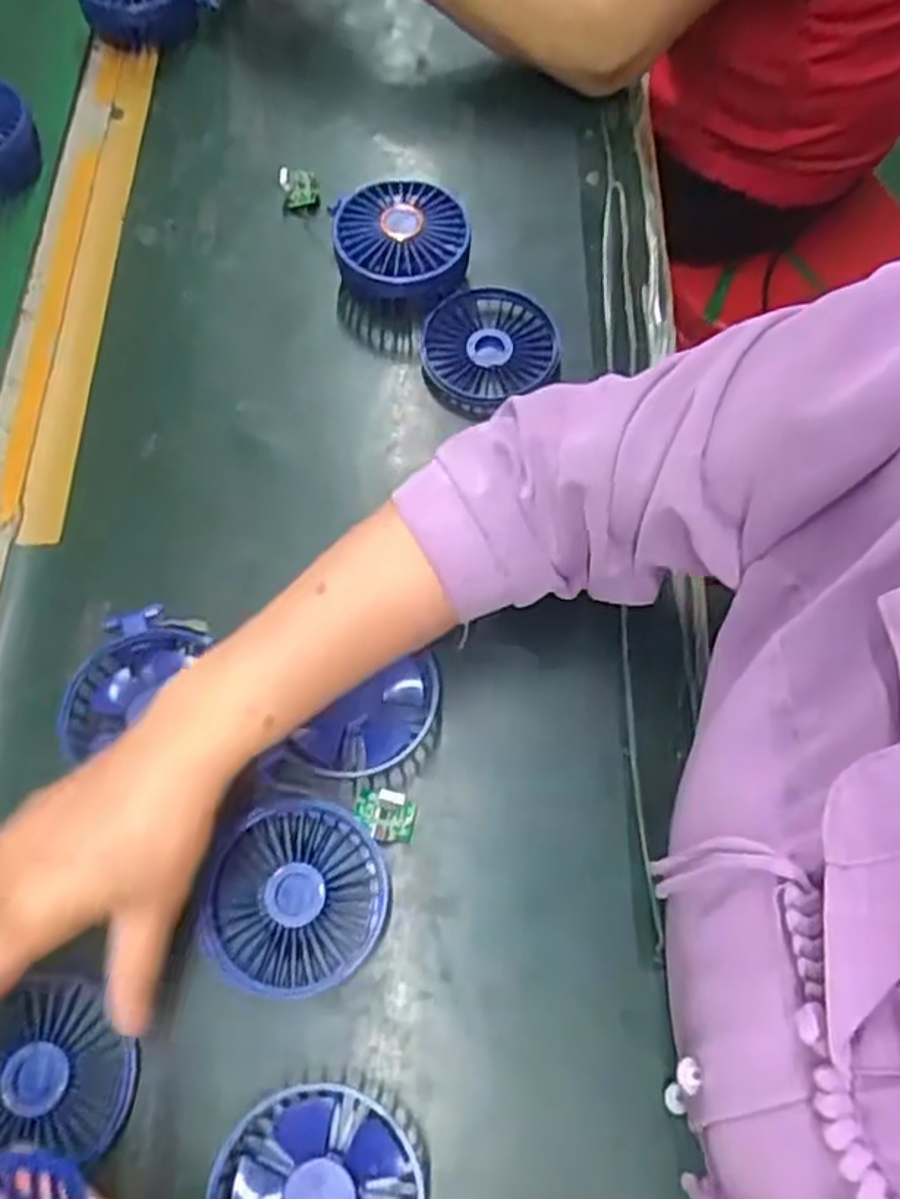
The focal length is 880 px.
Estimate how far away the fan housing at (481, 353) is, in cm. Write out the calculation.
Opposite edges: (419, 353), (560, 353)
Real span ≈ 9.1 cm
Span in the image = 560 − 419 = 141 px
Distance = focal length × real span / span in the image = 880 × 9.1 / 141 = 56.8 cm
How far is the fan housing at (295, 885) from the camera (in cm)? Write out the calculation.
Opposite edges: (295, 798), (295, 998)
Real span ≈ 9.9 cm
Span in the image = 998 − 798 = 200 px
Distance = focal length × real span / span in the image = 880 × 9.9 / 200 = 43.6 cm
